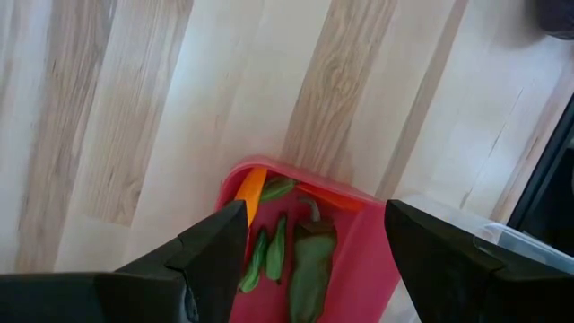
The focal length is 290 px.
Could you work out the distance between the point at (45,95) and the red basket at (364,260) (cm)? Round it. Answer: 25 cm.
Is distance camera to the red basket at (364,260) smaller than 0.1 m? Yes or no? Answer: No.
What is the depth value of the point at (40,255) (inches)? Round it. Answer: 8 in.
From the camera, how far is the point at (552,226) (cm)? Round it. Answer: 28 cm.
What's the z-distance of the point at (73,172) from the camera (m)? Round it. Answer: 0.20 m.
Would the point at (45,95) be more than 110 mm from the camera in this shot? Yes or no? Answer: Yes.
